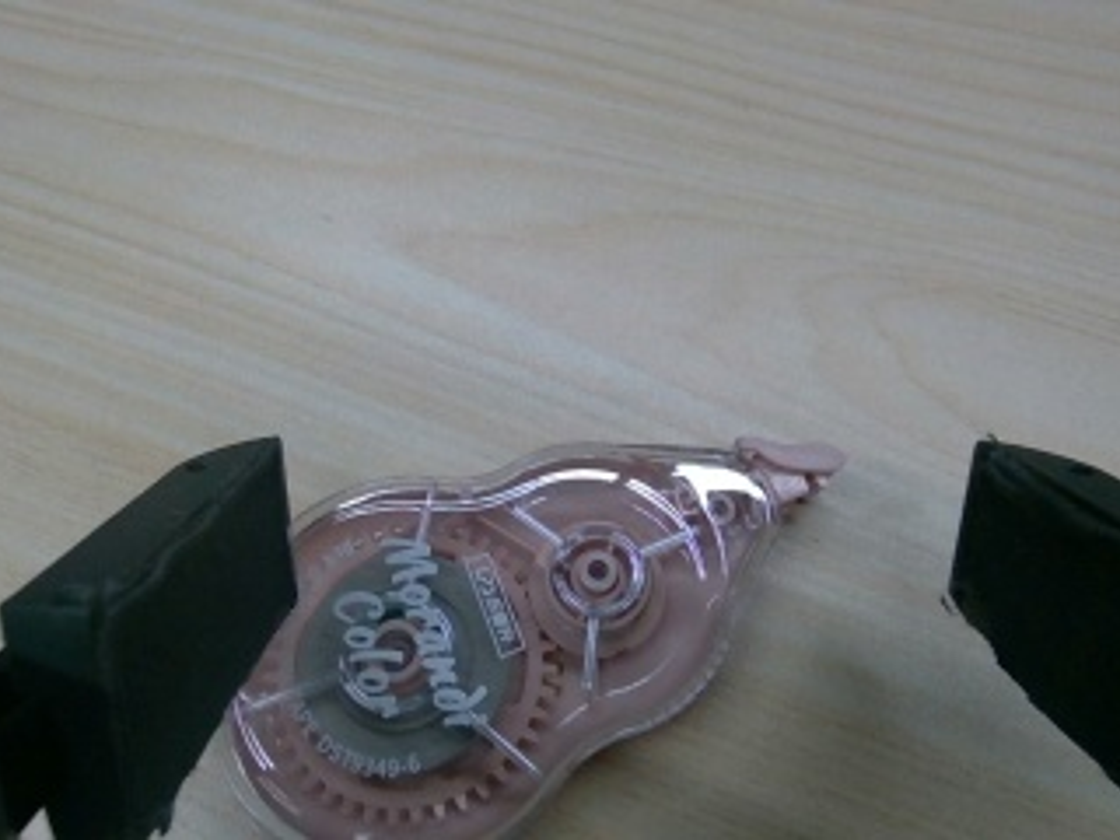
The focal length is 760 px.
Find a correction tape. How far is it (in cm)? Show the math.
Position in the image: (505, 635)
Opposite edges: (510, 468), (569, 770)
Size in the image = √((569 - 510)² + (770 - 468)²) = 308 px
Actual size ≈ 4.4 cm
Depth = focal length × actual size / size in the image = 760 × 4.4 / 308 = 10.9 cm
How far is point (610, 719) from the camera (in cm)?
10.6
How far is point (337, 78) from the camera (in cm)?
16.3
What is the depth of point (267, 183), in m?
0.151
